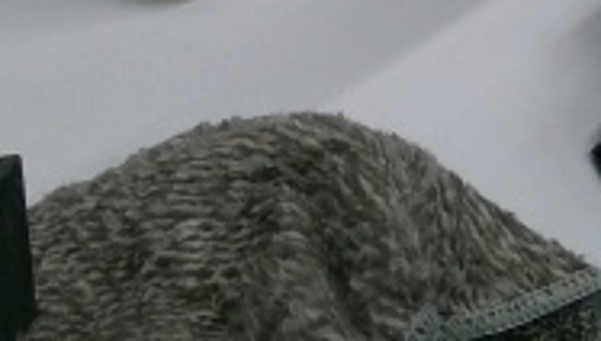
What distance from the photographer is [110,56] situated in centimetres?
27.2

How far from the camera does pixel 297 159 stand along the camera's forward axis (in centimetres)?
14.8

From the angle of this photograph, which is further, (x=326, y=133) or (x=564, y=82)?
(x=564, y=82)

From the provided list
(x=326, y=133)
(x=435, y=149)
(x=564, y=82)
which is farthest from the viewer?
(x=564, y=82)

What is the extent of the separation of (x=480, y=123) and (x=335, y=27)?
0.250 feet

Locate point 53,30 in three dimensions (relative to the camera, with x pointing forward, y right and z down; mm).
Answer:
(281, -103, -58)

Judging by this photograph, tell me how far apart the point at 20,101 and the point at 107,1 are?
0.07 m

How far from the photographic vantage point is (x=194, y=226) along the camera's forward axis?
5.71 inches

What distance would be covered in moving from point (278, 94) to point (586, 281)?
0.450 feet

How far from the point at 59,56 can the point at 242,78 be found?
0.07m

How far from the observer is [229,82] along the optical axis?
263mm

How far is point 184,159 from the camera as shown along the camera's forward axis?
0.521 feet

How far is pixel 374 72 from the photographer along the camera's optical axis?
0.27 metres

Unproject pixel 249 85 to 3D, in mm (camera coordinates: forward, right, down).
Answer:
(263, -20, -32)

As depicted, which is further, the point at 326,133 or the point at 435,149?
the point at 435,149

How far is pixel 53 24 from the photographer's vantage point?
0.936ft

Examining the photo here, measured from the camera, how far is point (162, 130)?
24.2 centimetres

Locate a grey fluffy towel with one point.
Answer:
[261,304]
